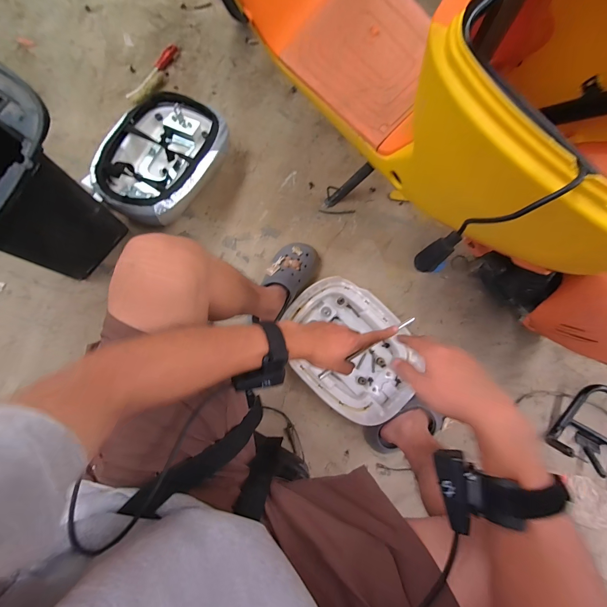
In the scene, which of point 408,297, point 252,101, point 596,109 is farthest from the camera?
point 252,101

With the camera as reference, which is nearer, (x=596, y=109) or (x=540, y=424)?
(x=596, y=109)

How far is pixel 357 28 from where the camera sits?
2.007 feet

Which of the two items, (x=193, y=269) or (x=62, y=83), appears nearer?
(x=193, y=269)

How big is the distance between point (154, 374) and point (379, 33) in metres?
0.766

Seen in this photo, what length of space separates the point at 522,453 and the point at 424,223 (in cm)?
68.3

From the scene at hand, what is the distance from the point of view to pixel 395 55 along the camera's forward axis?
0.585 m

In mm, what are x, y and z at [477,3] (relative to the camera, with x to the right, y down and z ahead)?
(173, -298, 287)

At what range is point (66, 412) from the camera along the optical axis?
209 millimetres

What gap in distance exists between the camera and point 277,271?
2.334 feet

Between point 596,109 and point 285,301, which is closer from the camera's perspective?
point 596,109

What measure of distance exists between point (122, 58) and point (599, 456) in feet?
5.594

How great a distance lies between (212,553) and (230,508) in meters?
0.087

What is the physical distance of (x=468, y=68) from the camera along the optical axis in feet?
0.896

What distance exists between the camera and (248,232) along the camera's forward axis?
0.809 m

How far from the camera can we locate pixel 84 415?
8.49 inches

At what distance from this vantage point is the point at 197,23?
0.923 metres

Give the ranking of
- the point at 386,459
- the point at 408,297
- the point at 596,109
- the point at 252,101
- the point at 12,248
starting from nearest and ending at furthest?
the point at 596,109 → the point at 12,248 → the point at 386,459 → the point at 408,297 → the point at 252,101

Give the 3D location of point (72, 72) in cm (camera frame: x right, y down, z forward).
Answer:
(-68.3, -68.4, 85.5)

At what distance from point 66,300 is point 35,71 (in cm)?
69.7

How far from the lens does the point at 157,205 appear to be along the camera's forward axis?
26.70 inches

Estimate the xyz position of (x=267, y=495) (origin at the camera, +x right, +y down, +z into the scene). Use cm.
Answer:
(-4.8, 25.6, 38.6)

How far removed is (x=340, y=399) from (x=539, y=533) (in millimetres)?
485
